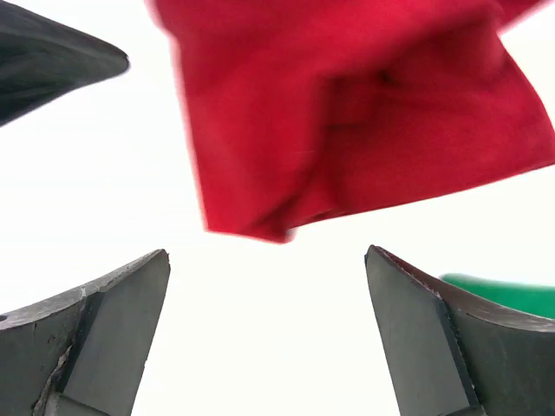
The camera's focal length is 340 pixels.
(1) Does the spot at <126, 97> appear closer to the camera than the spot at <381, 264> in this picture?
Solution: No.
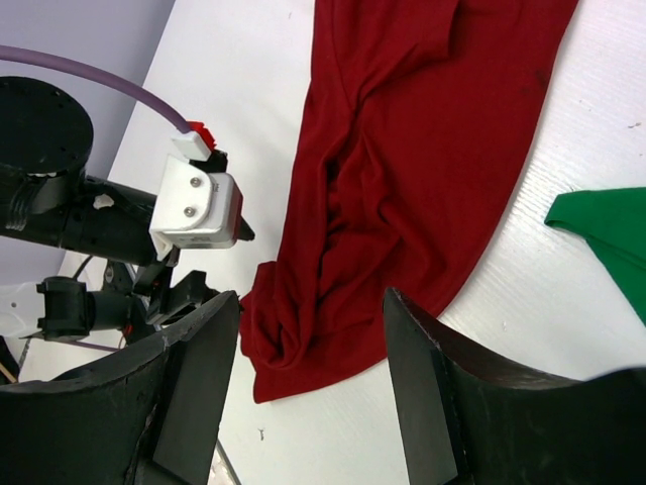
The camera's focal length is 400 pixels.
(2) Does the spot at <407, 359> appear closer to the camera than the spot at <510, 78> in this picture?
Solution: Yes.
